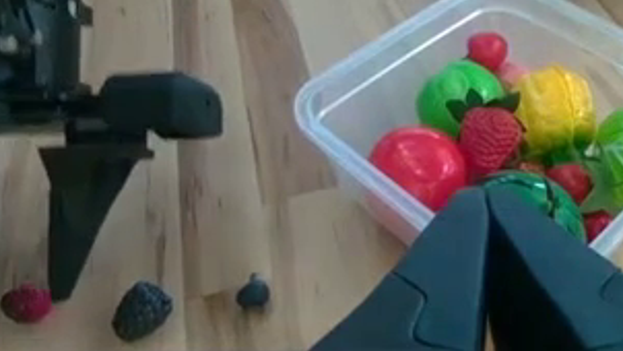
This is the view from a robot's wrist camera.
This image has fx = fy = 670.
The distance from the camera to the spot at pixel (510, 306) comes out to 0.08 metres.
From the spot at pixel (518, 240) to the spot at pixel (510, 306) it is 0.01 metres.
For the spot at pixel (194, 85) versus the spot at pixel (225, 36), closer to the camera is the spot at pixel (194, 85).
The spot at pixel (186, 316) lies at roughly 0.35 metres from the camera.
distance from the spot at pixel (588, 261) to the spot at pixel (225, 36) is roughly 0.45 metres
